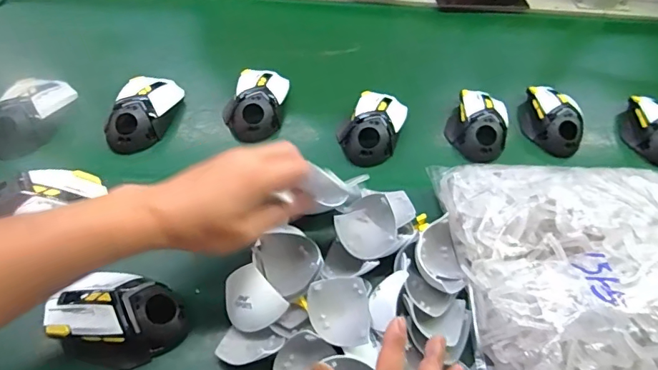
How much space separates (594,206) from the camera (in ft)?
1.44

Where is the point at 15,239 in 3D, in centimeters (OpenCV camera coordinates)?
(-20.6, 3.6, 30.1)

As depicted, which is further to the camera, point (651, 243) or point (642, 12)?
point (642, 12)

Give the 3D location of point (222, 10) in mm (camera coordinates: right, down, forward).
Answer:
(-167, -275, 721)

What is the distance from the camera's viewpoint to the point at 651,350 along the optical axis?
0.37 meters

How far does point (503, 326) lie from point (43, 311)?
0.40 meters

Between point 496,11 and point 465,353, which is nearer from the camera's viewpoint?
point 465,353

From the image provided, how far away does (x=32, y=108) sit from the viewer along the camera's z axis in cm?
52.2

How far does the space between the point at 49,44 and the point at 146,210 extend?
46.0 cm

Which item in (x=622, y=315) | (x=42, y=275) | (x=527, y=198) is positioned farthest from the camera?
(x=527, y=198)

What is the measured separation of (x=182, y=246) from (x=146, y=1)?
531 millimetres

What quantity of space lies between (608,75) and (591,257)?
1.358 feet

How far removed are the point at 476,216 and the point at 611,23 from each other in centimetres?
56.5

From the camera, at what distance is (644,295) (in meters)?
0.38

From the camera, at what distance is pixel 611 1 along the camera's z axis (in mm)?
815

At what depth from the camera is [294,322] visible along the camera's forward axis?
1.344 ft

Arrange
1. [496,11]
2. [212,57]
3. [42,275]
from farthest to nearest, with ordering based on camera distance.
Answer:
[496,11], [212,57], [42,275]

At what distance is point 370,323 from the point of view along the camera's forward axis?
1.306ft

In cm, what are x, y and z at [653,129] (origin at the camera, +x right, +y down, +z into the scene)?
(42.9, -7.3, 60.6)

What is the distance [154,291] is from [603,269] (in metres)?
0.39

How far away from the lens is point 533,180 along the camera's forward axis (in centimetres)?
46.9

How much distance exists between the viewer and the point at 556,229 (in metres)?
0.45
